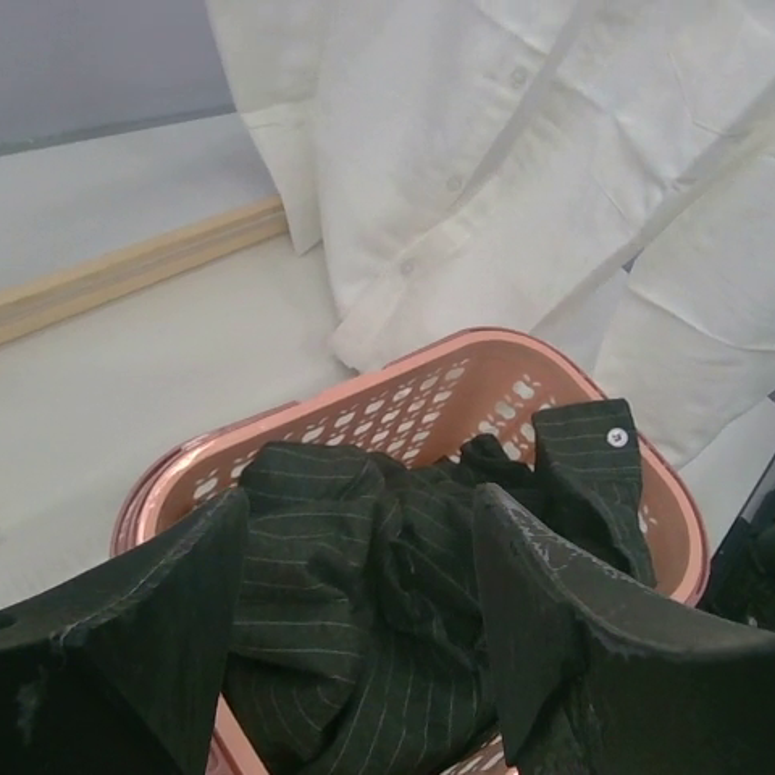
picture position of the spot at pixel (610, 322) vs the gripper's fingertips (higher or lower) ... higher
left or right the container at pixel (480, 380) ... right
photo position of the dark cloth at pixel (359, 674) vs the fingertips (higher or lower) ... lower
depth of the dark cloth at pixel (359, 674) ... 287 mm
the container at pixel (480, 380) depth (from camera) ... 425 mm
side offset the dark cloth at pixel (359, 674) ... left: 8 mm
